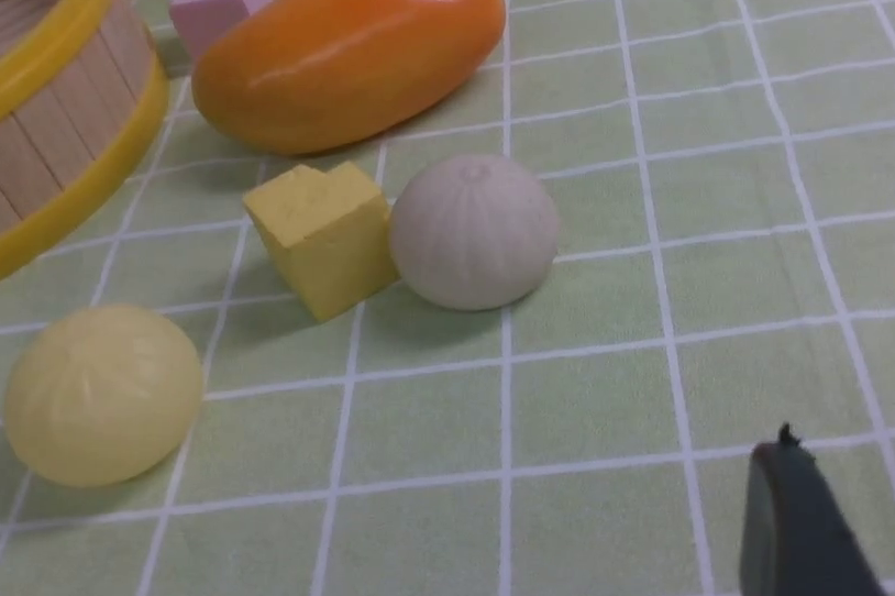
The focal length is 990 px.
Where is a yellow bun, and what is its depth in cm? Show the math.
Location: (103, 396)
Edges: (63, 318), (141, 473)
Size in the image = √((141 - 63)² + (473 - 318)²) = 174 px
True size ≈ 5.0 cm
Distance = focal length · true size / size in the image = 990 · 5.0 / 174 = 28.4 cm
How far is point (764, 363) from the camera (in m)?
0.274
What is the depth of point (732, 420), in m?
0.263
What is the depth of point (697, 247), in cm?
31.0
